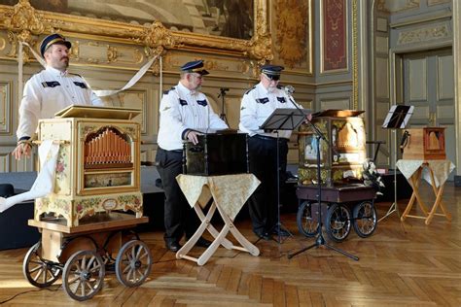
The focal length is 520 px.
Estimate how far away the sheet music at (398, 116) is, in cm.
560.5
